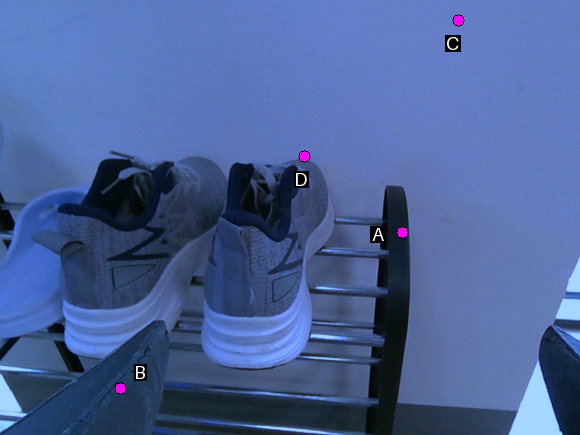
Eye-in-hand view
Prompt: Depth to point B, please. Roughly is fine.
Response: 8 centimeters

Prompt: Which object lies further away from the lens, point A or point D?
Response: point D

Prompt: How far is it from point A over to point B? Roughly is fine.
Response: 37 centimeters

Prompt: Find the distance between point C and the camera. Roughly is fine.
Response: 45 centimeters

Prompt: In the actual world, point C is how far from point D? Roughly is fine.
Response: 22 centimeters

